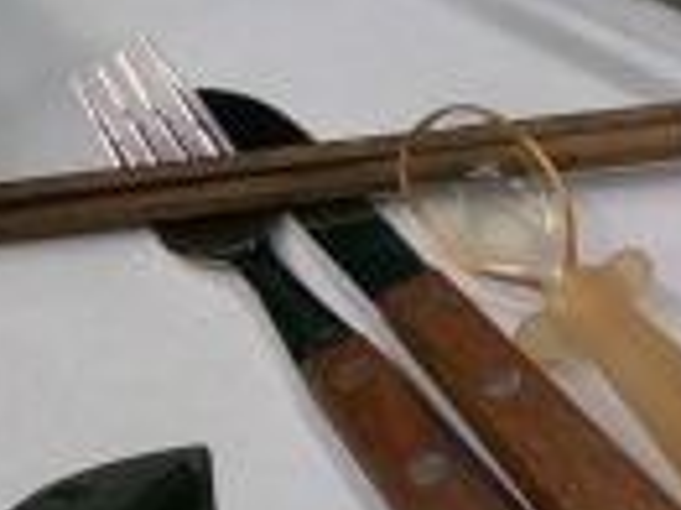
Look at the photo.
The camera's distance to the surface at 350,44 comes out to 294 mm.
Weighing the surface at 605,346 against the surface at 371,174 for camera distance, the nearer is the surface at 605,346.
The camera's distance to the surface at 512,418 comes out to 172 mm.
